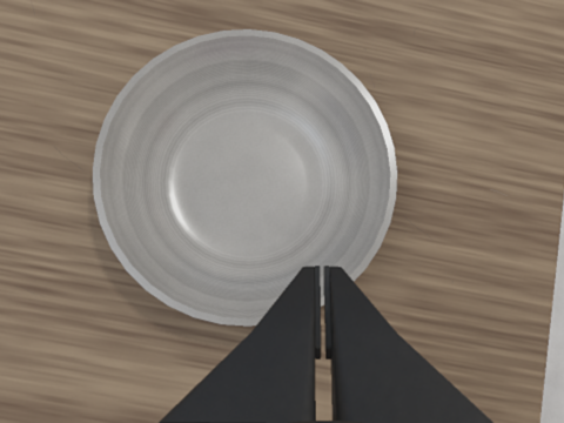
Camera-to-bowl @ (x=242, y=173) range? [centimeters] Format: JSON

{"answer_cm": 26.4}

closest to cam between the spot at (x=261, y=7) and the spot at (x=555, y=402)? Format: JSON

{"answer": "spot at (x=261, y=7)"}

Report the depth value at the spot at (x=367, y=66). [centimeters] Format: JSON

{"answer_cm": 28.0}

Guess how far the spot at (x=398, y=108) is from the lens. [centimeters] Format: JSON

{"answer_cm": 27.8}

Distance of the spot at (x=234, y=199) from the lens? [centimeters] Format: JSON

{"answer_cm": 26.2}

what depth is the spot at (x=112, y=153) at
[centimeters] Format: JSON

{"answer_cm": 24.3}

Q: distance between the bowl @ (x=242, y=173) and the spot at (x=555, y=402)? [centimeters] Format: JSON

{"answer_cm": 111.0}

